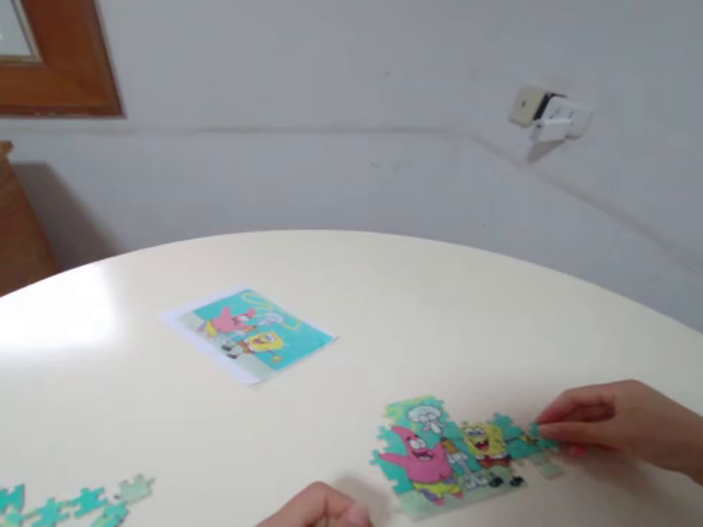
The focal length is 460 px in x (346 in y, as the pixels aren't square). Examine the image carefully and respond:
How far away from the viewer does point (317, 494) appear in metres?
0.224

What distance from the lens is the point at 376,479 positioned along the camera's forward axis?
0.294 metres

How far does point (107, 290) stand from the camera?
45.0 cm

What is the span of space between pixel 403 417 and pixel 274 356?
4.99 inches

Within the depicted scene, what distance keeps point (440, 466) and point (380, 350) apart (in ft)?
0.437

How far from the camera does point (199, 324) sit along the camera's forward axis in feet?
1.377

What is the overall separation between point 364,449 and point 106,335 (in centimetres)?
25.7

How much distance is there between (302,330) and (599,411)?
24.9 centimetres

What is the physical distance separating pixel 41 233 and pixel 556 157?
1148mm

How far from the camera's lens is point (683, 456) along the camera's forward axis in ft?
0.913

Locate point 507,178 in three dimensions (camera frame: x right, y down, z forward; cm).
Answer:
(34.2, -24.7, 108.4)

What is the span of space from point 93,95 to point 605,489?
117.1 centimetres

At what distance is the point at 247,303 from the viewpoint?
457 mm

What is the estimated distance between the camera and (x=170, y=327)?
0.409m

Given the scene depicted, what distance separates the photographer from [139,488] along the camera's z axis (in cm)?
26.8

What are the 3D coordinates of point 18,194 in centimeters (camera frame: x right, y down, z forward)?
(-69.5, -19.1, 91.9)

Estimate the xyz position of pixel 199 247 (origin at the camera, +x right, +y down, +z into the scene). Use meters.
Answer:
(-0.183, -0.024, 0.538)

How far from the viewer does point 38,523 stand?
0.791ft
